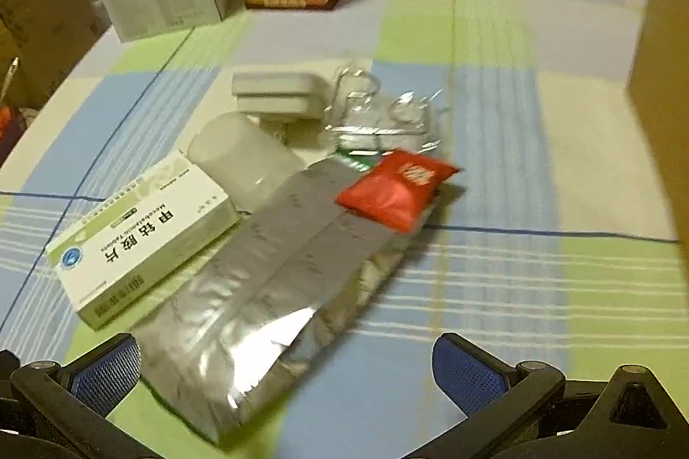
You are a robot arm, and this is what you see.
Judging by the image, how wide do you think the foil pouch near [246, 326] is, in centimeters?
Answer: About 7.5 cm.
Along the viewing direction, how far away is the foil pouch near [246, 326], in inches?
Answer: 8.2 in.
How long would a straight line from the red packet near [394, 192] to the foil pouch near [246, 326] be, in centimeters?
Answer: Just about 10.7 cm.
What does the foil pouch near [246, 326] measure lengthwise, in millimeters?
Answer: About 137 mm.
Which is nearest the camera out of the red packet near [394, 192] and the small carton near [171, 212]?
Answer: Looks like the red packet.
